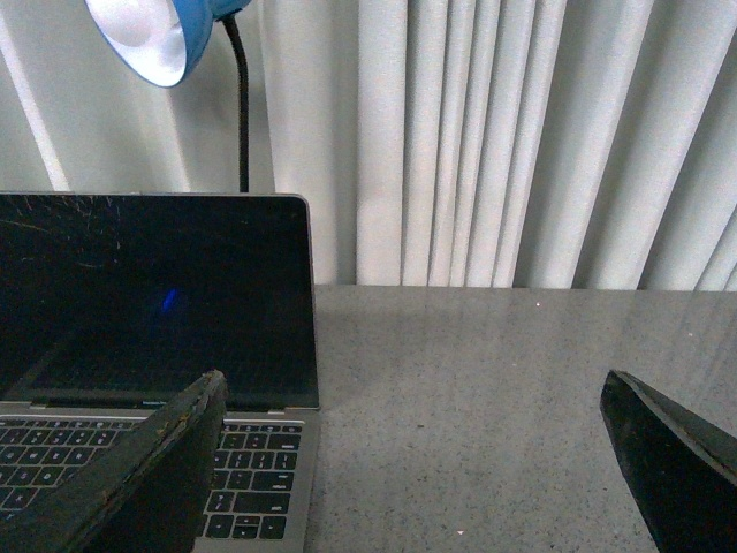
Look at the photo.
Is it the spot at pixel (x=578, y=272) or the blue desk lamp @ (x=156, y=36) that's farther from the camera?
The spot at pixel (x=578, y=272).
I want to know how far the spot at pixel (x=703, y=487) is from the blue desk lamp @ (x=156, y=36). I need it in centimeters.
Roughly 42.6 cm.
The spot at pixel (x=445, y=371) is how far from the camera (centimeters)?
Roughly 48.2 cm.
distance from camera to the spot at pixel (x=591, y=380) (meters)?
Roughly 0.472 m.
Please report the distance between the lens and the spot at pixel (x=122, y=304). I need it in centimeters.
Roughly 36.6 cm.
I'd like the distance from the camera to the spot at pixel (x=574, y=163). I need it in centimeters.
Roughly 54.0 cm.
